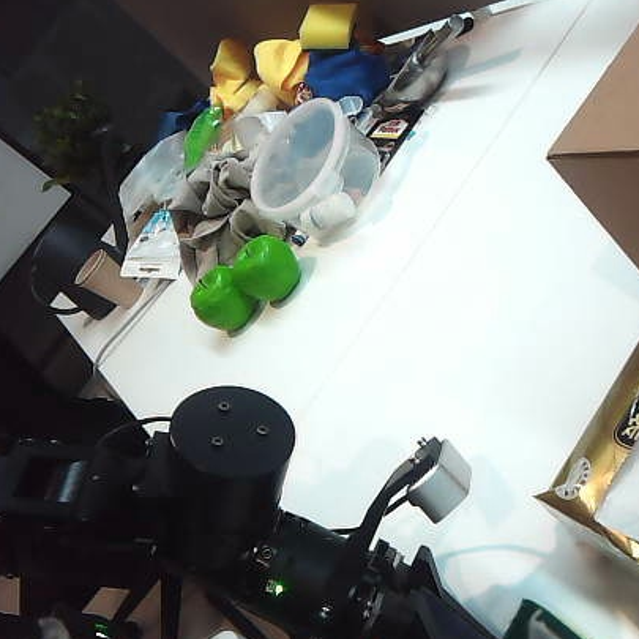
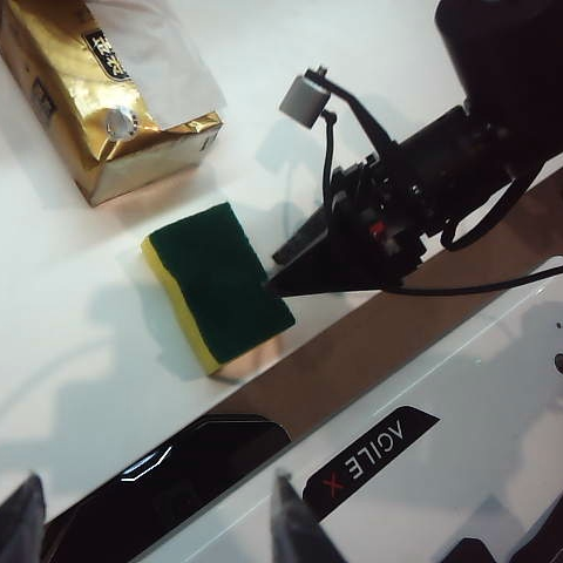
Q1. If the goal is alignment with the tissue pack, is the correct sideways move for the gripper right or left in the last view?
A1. Left.

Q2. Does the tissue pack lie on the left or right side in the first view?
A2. Right.

